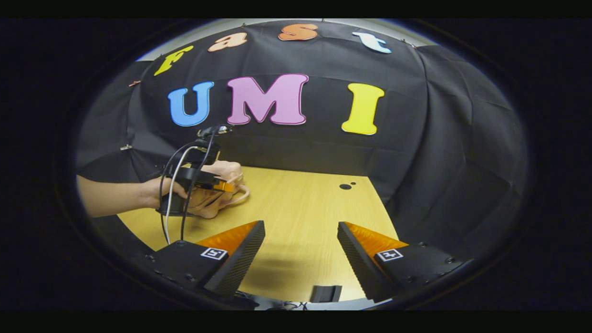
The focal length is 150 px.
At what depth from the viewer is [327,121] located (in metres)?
0.581

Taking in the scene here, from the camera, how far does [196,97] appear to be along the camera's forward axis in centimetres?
52.3

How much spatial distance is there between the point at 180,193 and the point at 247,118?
0.498 meters

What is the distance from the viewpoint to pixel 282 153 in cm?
70.4

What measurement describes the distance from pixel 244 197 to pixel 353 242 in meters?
0.446

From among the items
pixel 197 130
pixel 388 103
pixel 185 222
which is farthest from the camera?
pixel 197 130

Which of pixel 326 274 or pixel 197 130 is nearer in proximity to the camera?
pixel 326 274

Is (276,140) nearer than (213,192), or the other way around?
(213,192)

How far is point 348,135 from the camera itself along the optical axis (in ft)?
1.979

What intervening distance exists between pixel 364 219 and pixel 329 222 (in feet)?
0.389

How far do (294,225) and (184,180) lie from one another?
318mm

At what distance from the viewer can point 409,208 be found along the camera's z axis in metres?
0.558

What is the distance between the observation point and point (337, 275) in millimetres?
211

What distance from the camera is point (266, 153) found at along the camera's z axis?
0.714 meters

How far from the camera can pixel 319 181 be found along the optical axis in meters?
0.667

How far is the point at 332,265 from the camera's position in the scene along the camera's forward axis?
24.3 centimetres

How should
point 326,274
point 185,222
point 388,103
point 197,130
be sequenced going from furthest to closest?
1. point 197,130
2. point 388,103
3. point 185,222
4. point 326,274

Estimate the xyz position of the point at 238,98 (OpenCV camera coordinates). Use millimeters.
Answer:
(-262, -360, 543)

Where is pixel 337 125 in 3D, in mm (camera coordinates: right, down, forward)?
(177, -203, 585)

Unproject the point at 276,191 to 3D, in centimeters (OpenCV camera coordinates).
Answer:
(-7.8, 11.2, 56.7)

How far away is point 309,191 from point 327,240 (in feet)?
0.899

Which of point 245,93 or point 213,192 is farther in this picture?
point 245,93

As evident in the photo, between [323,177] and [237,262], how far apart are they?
2.178ft
